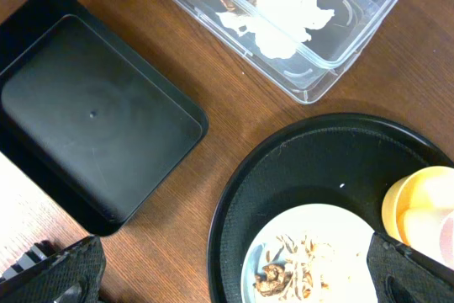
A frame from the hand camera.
Along the tool's pointing axis, how far past the tip is the plate located at (322, 227)?
20 centimetres.

Relative to the TCP, is the shallow black bin located at (87, 118) off to the right? Reply YES or NO.
NO.

Forward distance along the gripper's axis, fingertips to the shallow black bin located at (87, 118)?
26 centimetres.

Need the left-right offset of the plate located at (322, 227) wrt the fingertips.
Right 11 centimetres.

